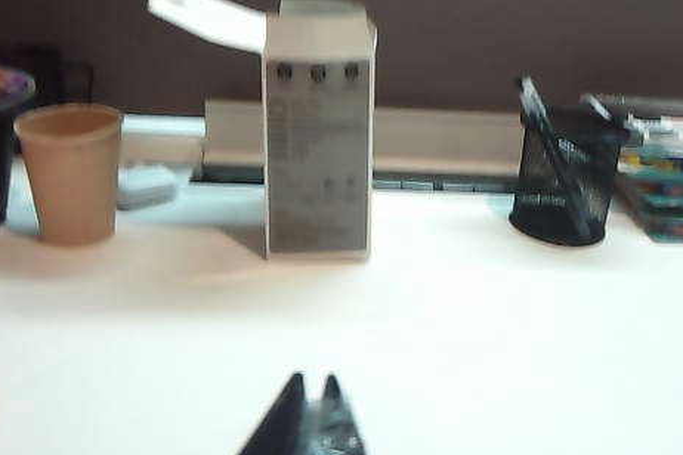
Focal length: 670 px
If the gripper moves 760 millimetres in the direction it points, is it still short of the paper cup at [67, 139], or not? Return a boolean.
False

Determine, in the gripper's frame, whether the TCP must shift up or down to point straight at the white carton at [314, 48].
Down

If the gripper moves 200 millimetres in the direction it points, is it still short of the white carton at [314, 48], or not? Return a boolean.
True

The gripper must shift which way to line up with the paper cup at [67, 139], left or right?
left

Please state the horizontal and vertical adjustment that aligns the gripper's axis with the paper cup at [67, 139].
Left 212 millimetres, down 156 millimetres

